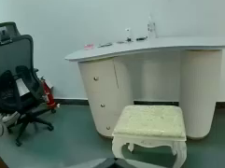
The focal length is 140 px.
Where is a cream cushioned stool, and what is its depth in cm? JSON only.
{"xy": [151, 121], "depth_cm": 66.8}
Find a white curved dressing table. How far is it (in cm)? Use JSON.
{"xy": [151, 47], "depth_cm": 75.6}
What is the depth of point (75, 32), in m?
1.356
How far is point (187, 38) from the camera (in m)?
0.928
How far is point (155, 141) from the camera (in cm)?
62.0
